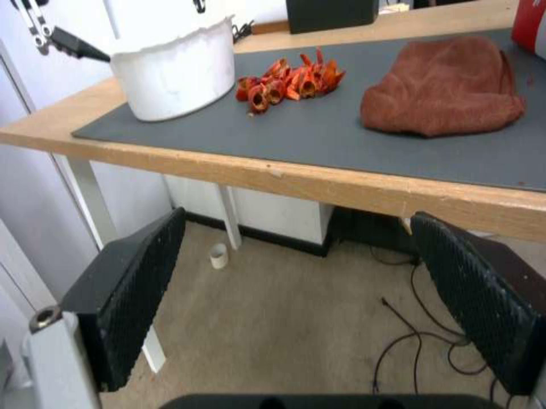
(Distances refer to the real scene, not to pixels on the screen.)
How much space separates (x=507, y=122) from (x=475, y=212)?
100 millimetres

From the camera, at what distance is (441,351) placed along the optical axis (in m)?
0.882

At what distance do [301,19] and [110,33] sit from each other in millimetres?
898

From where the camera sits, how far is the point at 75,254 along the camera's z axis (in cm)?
119.2

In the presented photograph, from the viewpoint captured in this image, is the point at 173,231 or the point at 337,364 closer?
the point at 173,231

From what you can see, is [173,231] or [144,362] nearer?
[173,231]

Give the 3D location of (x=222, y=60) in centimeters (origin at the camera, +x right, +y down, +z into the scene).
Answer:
(-8.6, -18.2, 46.2)

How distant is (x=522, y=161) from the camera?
0.209 meters

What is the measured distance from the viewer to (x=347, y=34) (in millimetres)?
656

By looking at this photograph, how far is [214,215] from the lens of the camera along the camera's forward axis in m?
1.528

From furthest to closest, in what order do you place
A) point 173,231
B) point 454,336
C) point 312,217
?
point 312,217, point 454,336, point 173,231

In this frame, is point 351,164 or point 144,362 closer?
point 351,164

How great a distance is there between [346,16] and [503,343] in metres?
0.751

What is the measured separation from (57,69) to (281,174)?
3.883ft

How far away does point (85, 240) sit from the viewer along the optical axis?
47.82 inches

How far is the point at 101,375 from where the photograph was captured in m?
0.073

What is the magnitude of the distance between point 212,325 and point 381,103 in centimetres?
103.7

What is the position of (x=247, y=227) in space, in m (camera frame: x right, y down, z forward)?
(-0.135, 0.088, 1.461)

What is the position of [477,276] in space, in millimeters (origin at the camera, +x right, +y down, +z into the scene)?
(62, 16, 83)

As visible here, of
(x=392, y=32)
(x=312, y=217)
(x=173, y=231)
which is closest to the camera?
(x=173, y=231)

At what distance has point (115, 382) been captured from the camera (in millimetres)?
74

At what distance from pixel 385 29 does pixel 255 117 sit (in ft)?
1.375

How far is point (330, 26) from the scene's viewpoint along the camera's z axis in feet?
2.387
